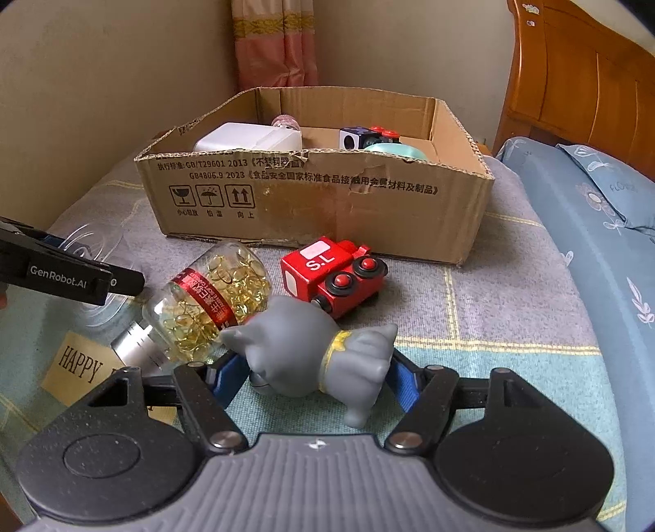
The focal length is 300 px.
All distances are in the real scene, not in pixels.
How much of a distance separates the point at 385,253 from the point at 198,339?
0.447 feet

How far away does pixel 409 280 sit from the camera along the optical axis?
0.671 ft

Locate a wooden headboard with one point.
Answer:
(581, 77)

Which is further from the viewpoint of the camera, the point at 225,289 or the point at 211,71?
the point at 211,71

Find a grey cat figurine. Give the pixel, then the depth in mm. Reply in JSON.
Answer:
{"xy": [314, 353], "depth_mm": 116}

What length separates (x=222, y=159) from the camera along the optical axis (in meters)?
0.176

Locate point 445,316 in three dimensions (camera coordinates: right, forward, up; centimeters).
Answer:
(8.3, 18.5, -2.3)

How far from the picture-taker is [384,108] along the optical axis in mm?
341

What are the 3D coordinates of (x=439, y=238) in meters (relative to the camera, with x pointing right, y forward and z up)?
(0.082, 0.192, 0.028)

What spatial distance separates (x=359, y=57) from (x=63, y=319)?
114.8 centimetres

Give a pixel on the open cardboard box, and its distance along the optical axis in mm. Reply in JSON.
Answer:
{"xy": [328, 197], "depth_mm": 185}

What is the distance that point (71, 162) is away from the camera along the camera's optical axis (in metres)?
0.321

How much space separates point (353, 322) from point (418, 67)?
43.64 inches

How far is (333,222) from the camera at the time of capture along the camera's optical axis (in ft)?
0.654

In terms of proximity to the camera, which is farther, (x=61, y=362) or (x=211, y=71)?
(x=211, y=71)

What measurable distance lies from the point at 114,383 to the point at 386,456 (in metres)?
0.078

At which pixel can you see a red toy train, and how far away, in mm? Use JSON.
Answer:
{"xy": [331, 274], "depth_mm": 172}

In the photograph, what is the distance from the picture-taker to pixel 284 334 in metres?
0.116

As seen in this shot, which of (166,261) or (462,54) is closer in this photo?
(166,261)

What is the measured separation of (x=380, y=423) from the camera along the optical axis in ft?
0.460

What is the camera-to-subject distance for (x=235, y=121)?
1.045 ft
